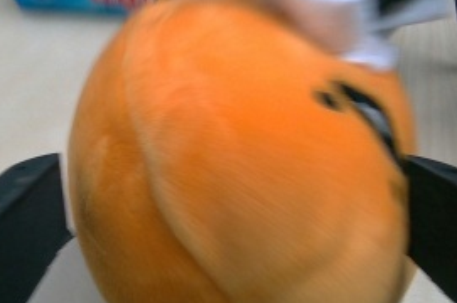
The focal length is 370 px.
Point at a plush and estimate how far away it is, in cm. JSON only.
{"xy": [235, 170], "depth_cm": 7.1}
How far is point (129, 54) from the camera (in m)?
0.08
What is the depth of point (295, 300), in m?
0.07
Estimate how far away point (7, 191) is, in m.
0.07
